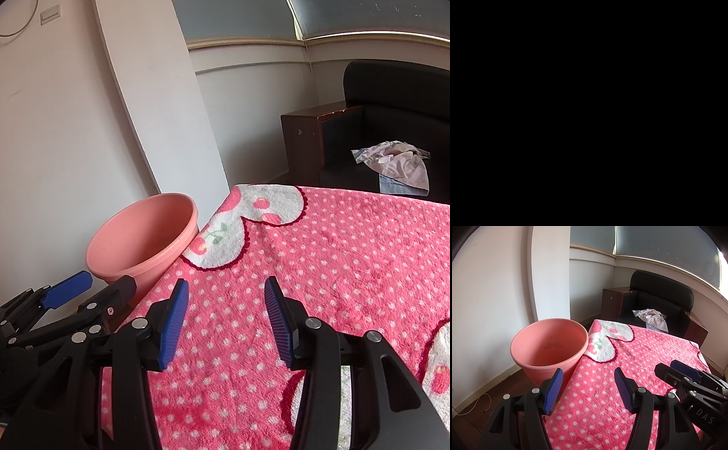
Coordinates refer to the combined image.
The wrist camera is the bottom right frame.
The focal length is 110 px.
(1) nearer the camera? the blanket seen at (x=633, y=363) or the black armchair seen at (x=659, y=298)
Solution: The blanket, it seems.
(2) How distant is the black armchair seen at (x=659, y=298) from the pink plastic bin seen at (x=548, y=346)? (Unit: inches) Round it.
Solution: Straight line: 46 inches.
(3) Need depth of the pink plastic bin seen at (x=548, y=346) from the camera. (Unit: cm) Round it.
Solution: 41 centimetres.
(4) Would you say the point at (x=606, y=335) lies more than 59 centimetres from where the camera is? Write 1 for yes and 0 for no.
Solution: 0
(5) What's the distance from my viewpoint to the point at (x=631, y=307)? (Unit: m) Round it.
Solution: It's roughly 0.98 metres from the lens.
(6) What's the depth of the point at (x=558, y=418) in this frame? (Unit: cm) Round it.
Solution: Somewhere near 14 centimetres.
